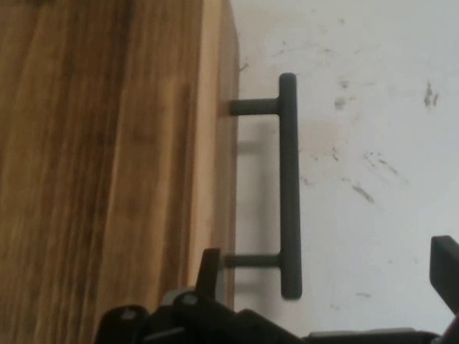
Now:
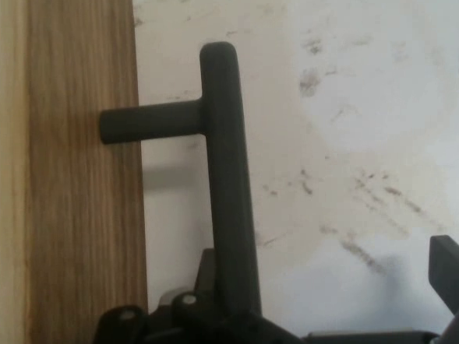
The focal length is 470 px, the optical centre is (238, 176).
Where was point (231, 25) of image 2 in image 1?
[298, 70]
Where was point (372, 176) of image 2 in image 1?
[371, 153]
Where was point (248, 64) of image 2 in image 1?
[306, 91]
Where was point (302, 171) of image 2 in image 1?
[333, 148]
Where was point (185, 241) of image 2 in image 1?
[265, 181]
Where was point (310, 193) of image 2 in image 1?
[337, 160]
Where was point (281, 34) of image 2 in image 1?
[326, 77]
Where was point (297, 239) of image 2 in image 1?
[328, 183]
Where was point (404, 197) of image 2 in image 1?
[388, 165]
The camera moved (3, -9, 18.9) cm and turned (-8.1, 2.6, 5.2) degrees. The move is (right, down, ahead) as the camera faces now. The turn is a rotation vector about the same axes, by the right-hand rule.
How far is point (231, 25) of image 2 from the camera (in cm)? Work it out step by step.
Match in image 1: (298, 70)
Lens distortion: small
Without the rotation = (298, 70) rotated by (8.1, -2.6, -5.2) degrees = (265, -6)
Disparity in x = 265 − 231 = 34 px
Pixels from centre = 265 − 238 = 27 px
Depth = (focal length × move right − pixels from centre × move ahead) ÷ disparity = (470 × 3 − 27 × 18.9) ÷ 34 = (1410 − 510.3) ÷ 34 = 899.7 ÷ 34 = 26.5 cm
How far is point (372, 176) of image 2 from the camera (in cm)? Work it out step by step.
Match in image 1: (371, 153)
Lens distortion: small
Without the rotation = (371, 153) rotated by (8.1, -2.6, -5.2) degrees = (345, 75)
Disparity in y = 75 − 176 = -101 px
Pixels from centre = 75 − 176 = -101 px
Depth = (focal length × move down − pixels from centre × move ahead) ÷ disparity = (470 × (-9) − (-101) × 18.9) ÷ (-101) = (-4230 − (-1908.9)) ÷ (-101) = -2321.1 ÷ (-101) = 23.0 cm
